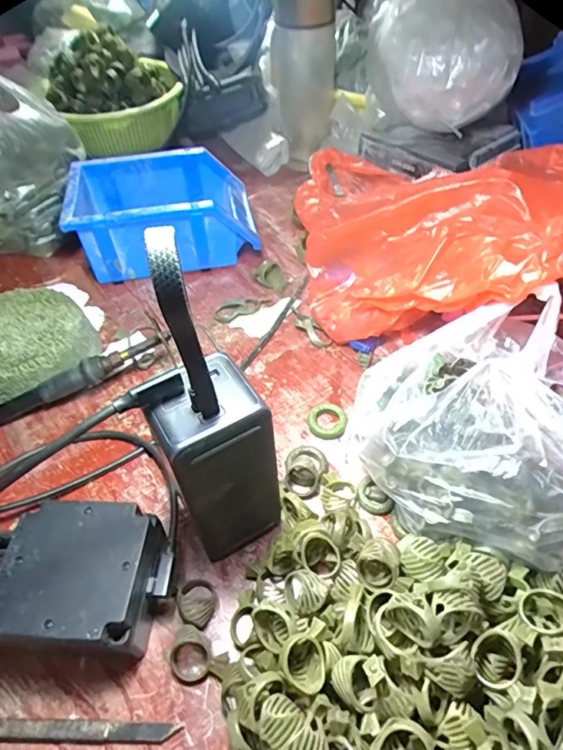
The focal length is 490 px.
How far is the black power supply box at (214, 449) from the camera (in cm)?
28.8
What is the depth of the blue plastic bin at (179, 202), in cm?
52.5
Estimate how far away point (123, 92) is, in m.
0.614
